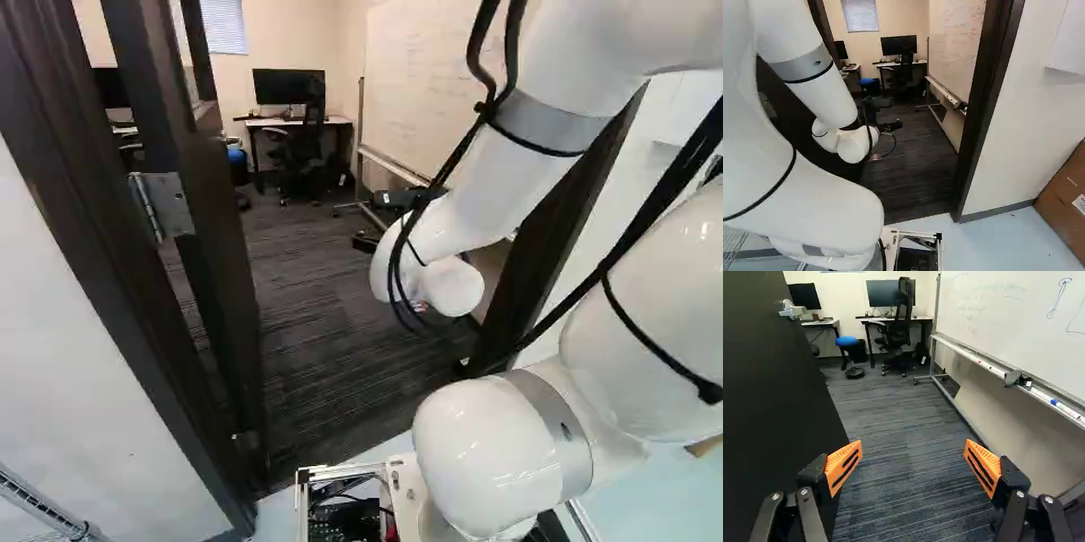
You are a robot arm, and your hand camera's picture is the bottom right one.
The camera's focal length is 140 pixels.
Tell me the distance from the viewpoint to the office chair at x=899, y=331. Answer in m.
Maybe 2.147 meters.

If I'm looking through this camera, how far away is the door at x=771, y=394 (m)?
It's roughly 0.441 meters from the lens.

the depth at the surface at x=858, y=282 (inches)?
Estimated at 97.3 inches.

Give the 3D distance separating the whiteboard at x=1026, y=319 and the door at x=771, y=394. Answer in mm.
About 1096 millimeters.

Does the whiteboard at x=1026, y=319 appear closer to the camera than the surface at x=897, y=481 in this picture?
Yes.

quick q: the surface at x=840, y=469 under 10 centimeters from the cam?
No.

